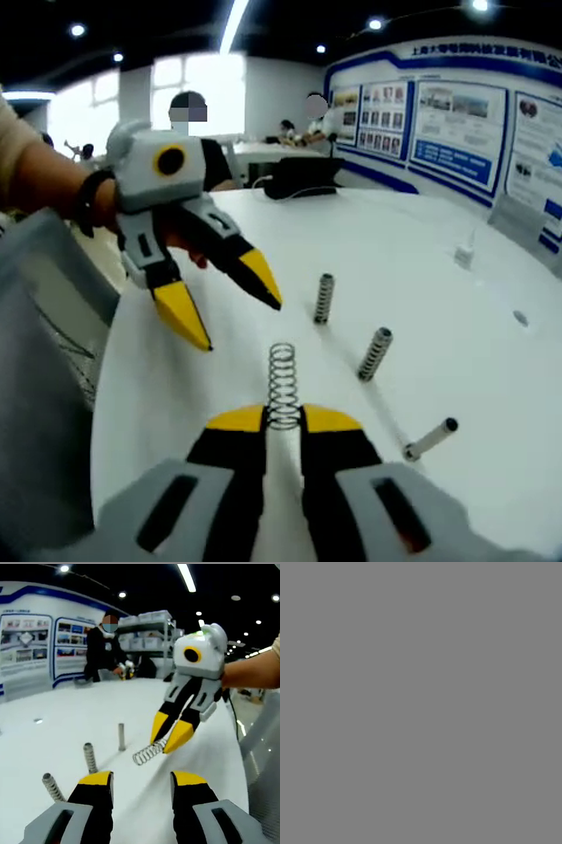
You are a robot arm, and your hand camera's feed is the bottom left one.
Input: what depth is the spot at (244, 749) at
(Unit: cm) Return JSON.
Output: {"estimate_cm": 25.3}
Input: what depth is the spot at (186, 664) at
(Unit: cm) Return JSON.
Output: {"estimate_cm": 19.3}
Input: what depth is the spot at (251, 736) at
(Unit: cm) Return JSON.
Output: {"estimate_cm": 24.8}
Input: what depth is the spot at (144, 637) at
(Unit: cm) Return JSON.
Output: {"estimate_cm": 249.9}
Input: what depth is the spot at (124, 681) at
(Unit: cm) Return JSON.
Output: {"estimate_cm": 147.3}
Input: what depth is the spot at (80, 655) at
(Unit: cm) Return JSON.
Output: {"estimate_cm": 228.5}
